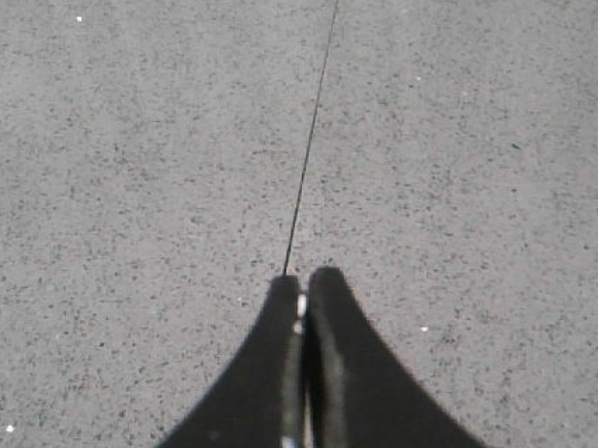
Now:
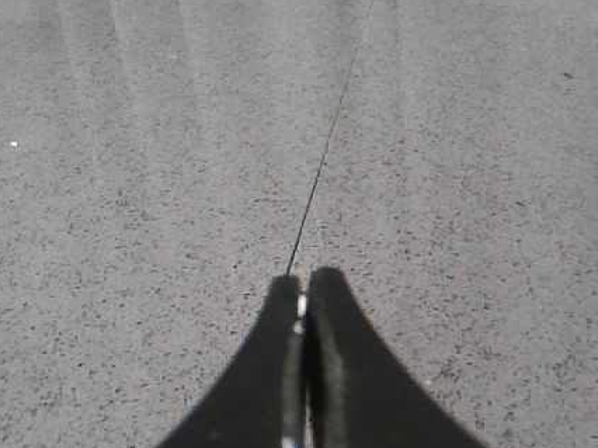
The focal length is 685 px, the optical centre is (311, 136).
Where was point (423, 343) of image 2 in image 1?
[424, 308]
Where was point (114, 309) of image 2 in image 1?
[127, 283]
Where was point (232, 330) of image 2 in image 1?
[243, 302]
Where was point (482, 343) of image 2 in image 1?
[480, 306]
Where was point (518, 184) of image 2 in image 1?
[514, 123]
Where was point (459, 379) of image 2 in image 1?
[459, 346]
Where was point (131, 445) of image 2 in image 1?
[160, 426]
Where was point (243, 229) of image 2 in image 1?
[244, 187]
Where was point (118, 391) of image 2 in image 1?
[141, 370]
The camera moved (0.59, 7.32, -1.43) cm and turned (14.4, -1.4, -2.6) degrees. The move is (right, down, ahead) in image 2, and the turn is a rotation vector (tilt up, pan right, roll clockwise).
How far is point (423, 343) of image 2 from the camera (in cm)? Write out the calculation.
In image 1: (424, 308)
Lens distortion: small
With the camera's turn undone = (424, 308) rotated by (-14.4, 1.4, 2.6) degrees = (441, 515)
Disparity in y = 515 - 343 = 172 px
Pixels from centre = 515 - 136 = 379 px
Depth = (focal length * move down - pixels from centre * move ahead) / disparity = (685 * 7.32 - 379 * (-1.43)) / 172 = (5014.2 - (-541.97)) / 172 = 5556.17 / 172 = 32.3 cm
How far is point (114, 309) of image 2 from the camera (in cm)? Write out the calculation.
In image 1: (127, 283)
Lens distortion: small
With the camera's turn undone = (127, 283) rotated by (-14.4, 1.4, 2.6) degrees = (118, 467)
Disparity in y = 467 - 309 = 158 px
Pixels from centre = 467 - 136 = 331 px
Depth = (focal length * move down - pixels from centre * move ahead) / disparity = (685 * 7.32 - 331 * (-1.43)) / 158 = (5014.2 - (-473.33)) / 158 = 5487.53 / 158 = 34.7 cm
